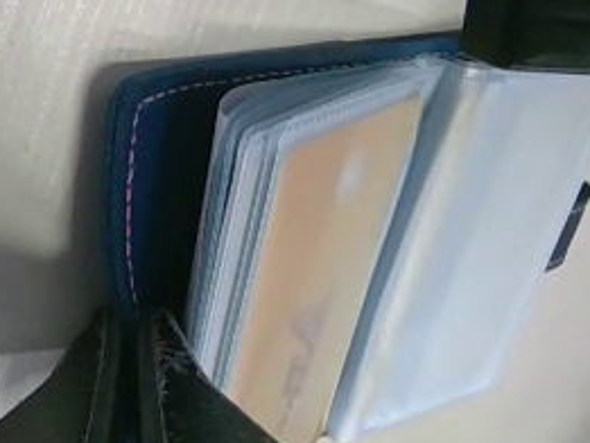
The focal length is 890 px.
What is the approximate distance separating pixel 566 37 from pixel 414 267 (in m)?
0.07

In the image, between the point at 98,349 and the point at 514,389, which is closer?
the point at 98,349

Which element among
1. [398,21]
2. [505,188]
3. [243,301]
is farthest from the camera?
[505,188]

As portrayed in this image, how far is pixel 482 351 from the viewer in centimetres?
24.3

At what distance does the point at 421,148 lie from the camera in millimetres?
176

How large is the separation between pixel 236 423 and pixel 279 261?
0.184ft

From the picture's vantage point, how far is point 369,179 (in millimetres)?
164

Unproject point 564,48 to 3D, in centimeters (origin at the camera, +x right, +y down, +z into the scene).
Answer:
(3.7, -2.4, 13.0)

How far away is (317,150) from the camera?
0.14 metres

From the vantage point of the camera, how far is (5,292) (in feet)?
0.42

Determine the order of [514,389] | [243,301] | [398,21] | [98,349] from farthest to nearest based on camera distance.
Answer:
1. [514,389]
2. [398,21]
3. [243,301]
4. [98,349]

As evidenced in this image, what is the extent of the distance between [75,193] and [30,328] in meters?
0.02

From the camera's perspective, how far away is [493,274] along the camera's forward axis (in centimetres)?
22.3

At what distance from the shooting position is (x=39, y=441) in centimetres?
8.5

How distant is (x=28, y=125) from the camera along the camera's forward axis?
117 mm

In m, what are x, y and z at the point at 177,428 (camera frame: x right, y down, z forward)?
(-0.012, 0.022, 0.091)

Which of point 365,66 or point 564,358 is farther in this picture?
point 564,358

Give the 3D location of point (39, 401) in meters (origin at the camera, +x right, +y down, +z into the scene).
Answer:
(-0.028, 0.020, 0.097)

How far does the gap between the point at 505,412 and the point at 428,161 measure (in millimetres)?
196

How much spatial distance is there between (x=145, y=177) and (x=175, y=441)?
0.169 ft

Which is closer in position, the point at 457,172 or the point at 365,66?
the point at 365,66

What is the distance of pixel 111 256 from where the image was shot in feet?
0.44

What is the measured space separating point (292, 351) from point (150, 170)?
55mm
